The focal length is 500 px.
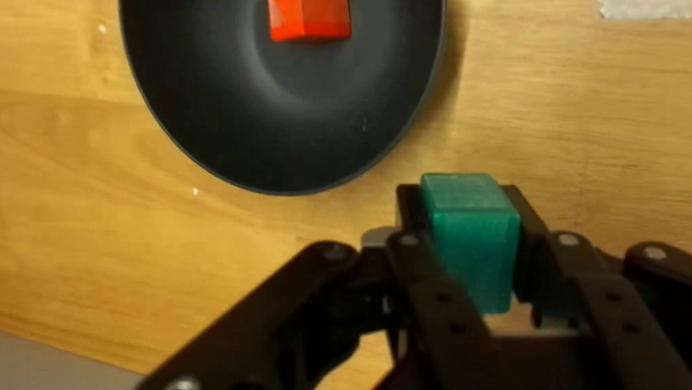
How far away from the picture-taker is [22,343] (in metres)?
0.456

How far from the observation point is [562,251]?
120mm

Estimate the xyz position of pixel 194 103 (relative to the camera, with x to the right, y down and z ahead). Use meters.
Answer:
(-0.085, -0.051, 0.285)

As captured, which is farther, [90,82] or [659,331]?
[90,82]

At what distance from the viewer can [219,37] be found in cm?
29.7

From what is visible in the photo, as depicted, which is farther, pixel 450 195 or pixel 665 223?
pixel 665 223

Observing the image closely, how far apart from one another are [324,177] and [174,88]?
0.332 ft

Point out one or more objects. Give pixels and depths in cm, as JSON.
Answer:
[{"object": "pale tape strip", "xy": [647, 3], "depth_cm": 22.9}, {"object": "green block", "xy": [476, 249], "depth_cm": 13.9}]

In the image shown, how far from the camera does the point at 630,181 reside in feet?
0.826

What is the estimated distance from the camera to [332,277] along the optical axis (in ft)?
0.363

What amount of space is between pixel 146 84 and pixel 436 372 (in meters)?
0.243

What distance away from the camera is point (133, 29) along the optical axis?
26.6 cm

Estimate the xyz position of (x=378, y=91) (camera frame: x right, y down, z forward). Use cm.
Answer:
(1.8, -5.8, 28.1)

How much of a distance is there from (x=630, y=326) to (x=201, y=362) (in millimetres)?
74

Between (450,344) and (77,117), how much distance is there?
0.371 meters

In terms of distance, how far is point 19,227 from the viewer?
428 millimetres

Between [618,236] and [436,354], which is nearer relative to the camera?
[436,354]

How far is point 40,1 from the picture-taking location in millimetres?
360
